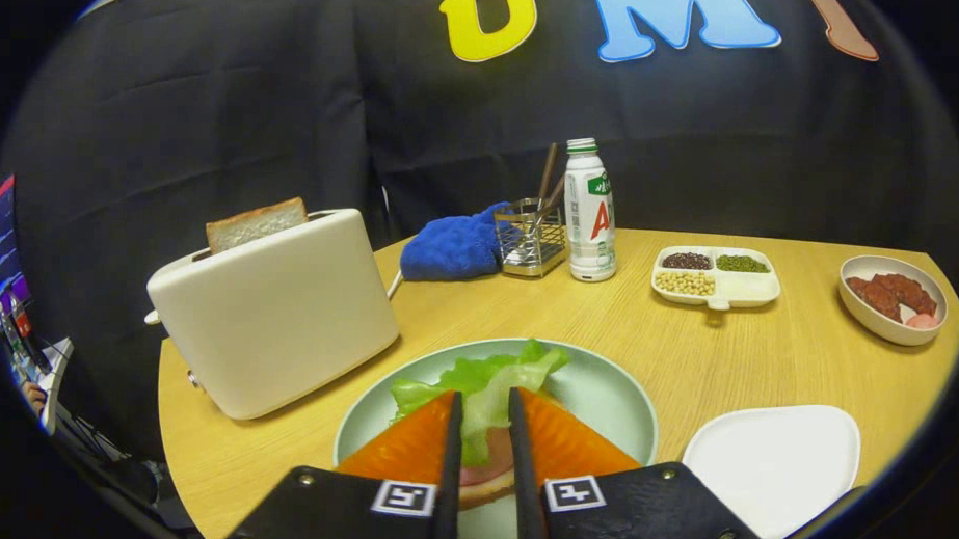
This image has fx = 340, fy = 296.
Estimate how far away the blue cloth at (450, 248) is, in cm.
53.8
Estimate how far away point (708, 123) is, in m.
0.45
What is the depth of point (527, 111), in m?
0.68
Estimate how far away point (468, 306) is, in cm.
42.6
